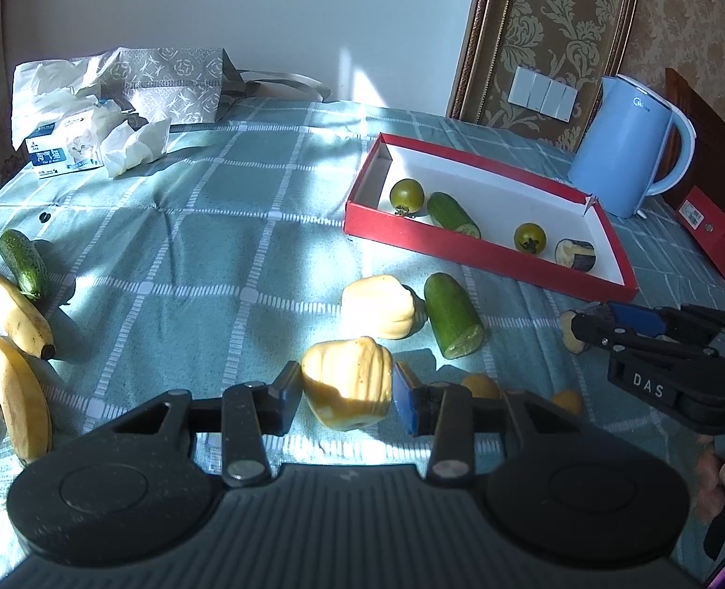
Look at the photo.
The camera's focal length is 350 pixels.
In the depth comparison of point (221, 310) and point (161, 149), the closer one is point (221, 310).
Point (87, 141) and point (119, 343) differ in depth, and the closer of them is point (119, 343).
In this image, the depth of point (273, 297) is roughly 25.5 centimetres.
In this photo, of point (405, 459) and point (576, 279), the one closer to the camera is point (405, 459).
